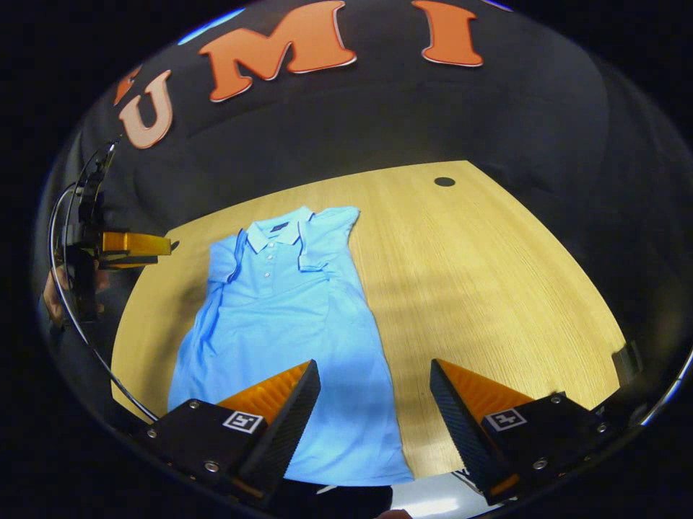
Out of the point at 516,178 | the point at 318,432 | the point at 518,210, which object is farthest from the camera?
the point at 516,178

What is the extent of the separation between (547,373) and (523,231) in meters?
0.297

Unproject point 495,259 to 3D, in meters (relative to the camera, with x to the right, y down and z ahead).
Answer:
(0.233, -0.001, 0.310)

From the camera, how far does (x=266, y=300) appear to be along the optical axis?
1.140 ft

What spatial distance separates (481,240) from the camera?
1.142 ft

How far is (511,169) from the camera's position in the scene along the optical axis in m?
0.515

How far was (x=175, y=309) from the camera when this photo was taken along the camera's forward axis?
0.391 metres

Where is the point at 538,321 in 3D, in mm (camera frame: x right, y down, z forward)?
(248, 92, 215)

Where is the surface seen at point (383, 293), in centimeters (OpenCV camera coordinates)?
(5.1, 5.4, 31.7)

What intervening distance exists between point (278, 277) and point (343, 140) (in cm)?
42.1

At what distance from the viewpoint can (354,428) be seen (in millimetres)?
188

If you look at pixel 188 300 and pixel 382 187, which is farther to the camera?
pixel 382 187

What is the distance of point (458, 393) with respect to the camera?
85 mm

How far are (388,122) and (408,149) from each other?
11.2cm

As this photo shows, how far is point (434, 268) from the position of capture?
32.8 centimetres

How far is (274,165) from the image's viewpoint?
1.895 ft

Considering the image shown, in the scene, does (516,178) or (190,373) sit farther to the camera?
(516,178)

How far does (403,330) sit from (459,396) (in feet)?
0.614

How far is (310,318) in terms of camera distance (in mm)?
312

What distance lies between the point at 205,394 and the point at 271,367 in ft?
0.434

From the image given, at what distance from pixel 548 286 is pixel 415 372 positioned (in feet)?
0.808

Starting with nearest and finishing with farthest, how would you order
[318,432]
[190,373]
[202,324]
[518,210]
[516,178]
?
1. [318,432]
2. [190,373]
3. [202,324]
4. [518,210]
5. [516,178]

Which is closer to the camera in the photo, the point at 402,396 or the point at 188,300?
the point at 402,396
